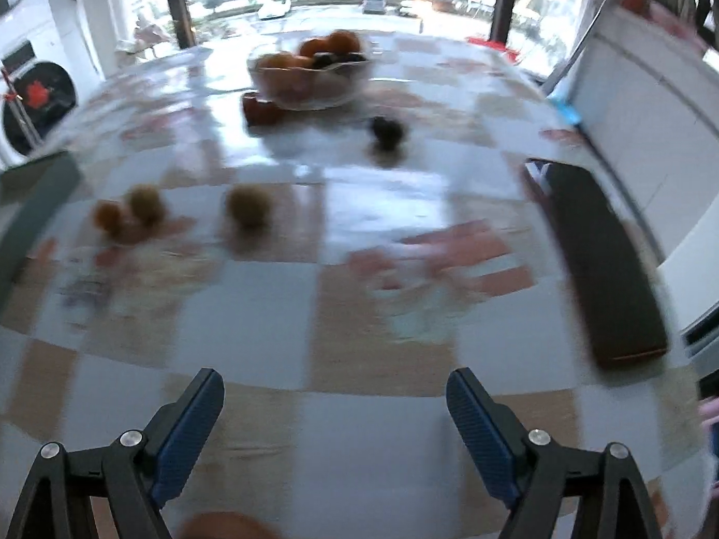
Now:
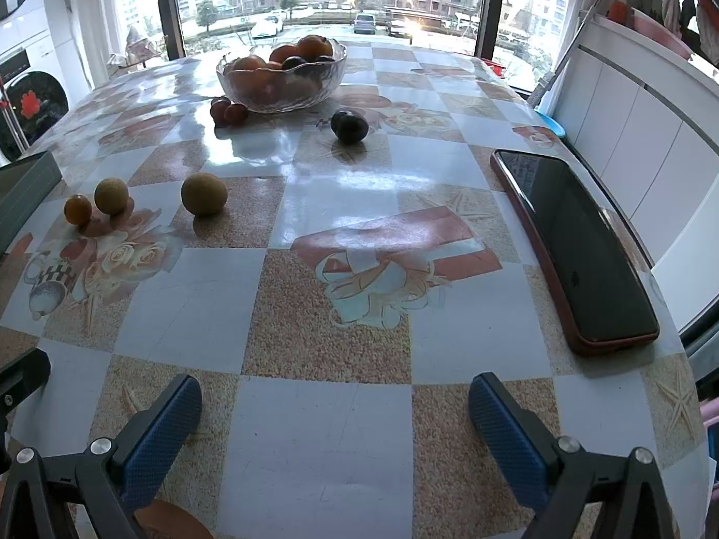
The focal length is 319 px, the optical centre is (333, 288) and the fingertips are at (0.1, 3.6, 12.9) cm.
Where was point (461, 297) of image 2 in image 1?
[502, 314]
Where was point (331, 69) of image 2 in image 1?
[365, 68]
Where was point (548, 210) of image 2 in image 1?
[577, 223]
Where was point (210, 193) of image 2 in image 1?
[257, 204]
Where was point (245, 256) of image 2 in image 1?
[296, 271]
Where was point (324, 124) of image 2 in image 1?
[358, 125]
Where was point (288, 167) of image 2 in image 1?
[328, 173]
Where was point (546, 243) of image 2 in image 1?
[575, 257]
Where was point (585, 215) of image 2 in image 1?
[608, 229]
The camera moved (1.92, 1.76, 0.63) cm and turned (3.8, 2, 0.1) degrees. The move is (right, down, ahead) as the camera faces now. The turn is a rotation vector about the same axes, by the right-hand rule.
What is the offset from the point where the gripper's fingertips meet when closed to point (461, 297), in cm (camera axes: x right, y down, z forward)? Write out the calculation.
Same point in image 1: (502, 314)
Lens distortion: noticeable, but triangulation still works here
With the camera's turn undone = (502, 314) rotated by (-3.8, -2, -0.1) degrees = (489, 335)
Disparity in y = 335 - 297 = 38 px
Pixels from centre = 335 - 288 = 47 px
Depth = (focal length * move down - pixels from centre * move ahead) / disparity = (319 * 1.76 - 47 * 0.63) / 38 = (561.44 - 29.61) / 38 = 531.83 / 38 = 14.0 cm
Right of the camera ~ 6.0 cm
Down from the camera ~ 0.4 cm
From the fingertips = (right, down, depth) - fingertips = (6.0, 0.4, 14.0) - (0.1, 3.6, 12.9) = (5.9, -3.2, 1.1) cm
Would the fingertips close on that exact spot? no
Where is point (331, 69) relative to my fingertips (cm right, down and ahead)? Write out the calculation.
Same point in image 1: (365, 68)
Lens distortion: noticeable, but triangulation still works here
With the camera's turn undone = (365, 68) rotated by (-3.8, -2, -0.1) degrees = (352, 98)
Disparity in y = 98 - 69 = 29 px
Pixels from centre = 98 - 288 = -190 px
Depth = (focal length * move down - pixels from centre * move ahead) / disparity = (319 * 1.76 - (-190) * 0.63) / 29 = (561.44 - (-119.7)) / 29 = 681.14 / 29 = 23.5 cm
Right of the camera ~ -0.2 cm
Down from the camera ~ -19.5 cm
From the fingertips = (right, down, depth) - fingertips = (-0.2, -19.5, 23.5) - (0.1, 3.6, 12.9) = (-0.3, -23.1, 10.6) cm
Would the fingertips close on that exact spot? no
